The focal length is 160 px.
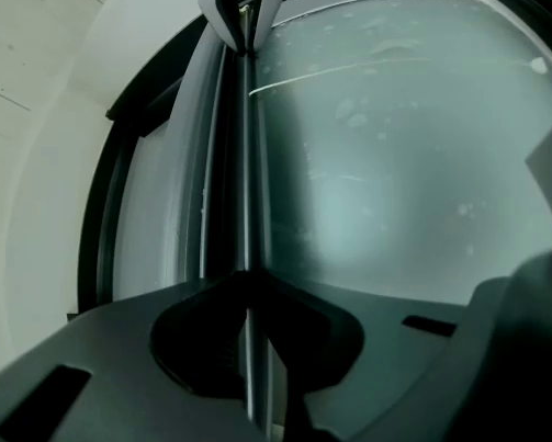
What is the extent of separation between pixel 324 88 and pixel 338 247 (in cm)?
19.6

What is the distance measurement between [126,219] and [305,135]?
667 millimetres

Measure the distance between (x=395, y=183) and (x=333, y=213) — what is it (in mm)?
73

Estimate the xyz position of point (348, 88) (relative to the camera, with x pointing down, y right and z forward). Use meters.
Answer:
(-0.161, 0.097, 0.162)

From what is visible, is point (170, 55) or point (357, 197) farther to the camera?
point (170, 55)

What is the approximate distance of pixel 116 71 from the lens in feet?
0.935

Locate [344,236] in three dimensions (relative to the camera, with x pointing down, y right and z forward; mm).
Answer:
(16, 66, 159)

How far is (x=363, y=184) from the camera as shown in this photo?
0.157 metres

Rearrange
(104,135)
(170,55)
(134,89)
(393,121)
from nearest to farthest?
(393,121) → (170,55) → (134,89) → (104,135)

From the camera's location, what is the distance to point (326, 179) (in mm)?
164

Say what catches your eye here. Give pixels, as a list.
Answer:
- bar [244, 168]

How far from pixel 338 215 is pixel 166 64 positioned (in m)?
0.657

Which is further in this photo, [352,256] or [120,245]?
[120,245]

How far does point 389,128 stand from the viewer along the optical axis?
151 millimetres

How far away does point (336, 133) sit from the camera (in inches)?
6.45

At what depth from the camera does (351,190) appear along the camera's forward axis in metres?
0.159

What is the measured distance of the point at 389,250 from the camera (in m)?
0.151

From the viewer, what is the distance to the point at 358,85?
0.519 feet
